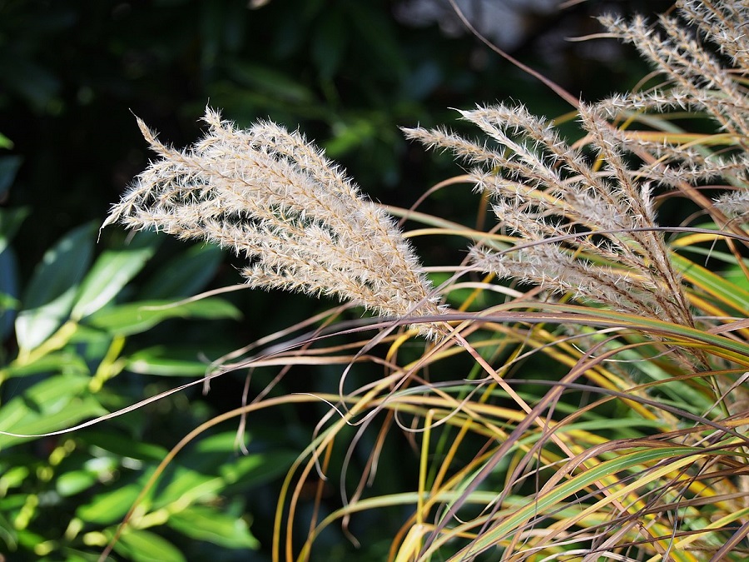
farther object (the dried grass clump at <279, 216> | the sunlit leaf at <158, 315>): sunlit leaf
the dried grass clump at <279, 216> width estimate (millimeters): 79
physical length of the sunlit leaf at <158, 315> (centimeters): 12.6
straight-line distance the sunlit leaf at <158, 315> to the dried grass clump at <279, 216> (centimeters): 30.3
